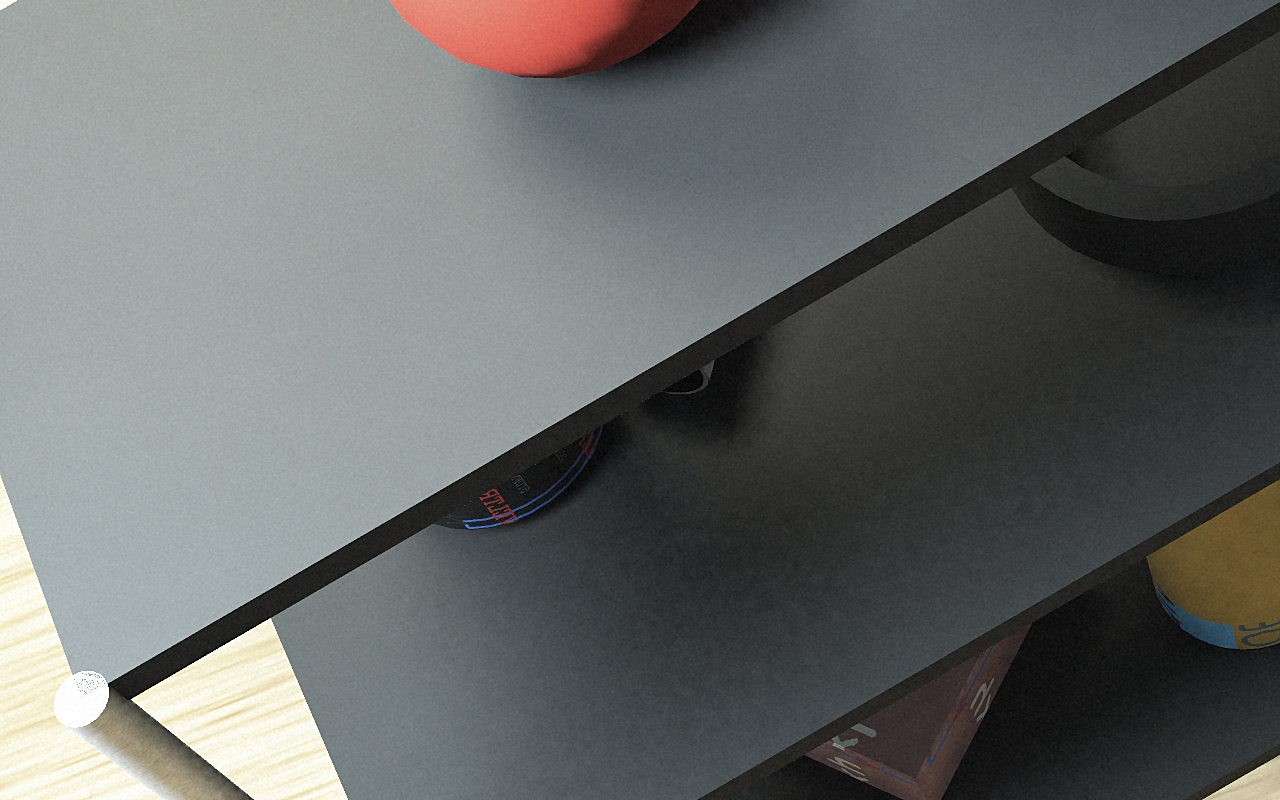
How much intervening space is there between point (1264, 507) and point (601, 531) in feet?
0.565

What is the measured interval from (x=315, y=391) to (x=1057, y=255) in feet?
0.748

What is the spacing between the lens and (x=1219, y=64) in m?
0.429

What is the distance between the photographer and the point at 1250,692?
0.700 meters

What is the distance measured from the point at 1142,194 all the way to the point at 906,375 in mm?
71

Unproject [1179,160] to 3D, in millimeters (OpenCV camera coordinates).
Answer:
(133, -59, 603)

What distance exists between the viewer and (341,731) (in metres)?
0.594

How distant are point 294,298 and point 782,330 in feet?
0.614

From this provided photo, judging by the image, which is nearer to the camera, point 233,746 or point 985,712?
point 985,712

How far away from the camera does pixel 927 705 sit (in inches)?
27.46

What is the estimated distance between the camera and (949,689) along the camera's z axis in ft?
2.289

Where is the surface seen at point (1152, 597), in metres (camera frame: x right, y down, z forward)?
(0.152, 0.058, 0.723)

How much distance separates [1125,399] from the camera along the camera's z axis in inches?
22.65

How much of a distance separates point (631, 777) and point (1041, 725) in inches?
7.49

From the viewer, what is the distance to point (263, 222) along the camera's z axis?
465 millimetres

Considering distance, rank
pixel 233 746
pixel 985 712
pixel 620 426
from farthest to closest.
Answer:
1. pixel 233 746
2. pixel 985 712
3. pixel 620 426

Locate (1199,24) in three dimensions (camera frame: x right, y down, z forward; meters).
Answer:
(0.097, -0.065, 0.425)

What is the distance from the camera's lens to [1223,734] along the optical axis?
696 mm

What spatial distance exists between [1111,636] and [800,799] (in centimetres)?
10.4

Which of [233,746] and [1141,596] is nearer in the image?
[1141,596]

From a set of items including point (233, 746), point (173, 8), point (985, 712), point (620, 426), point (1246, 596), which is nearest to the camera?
point (173, 8)

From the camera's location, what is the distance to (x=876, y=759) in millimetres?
694

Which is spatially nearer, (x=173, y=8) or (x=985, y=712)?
(x=173, y=8)
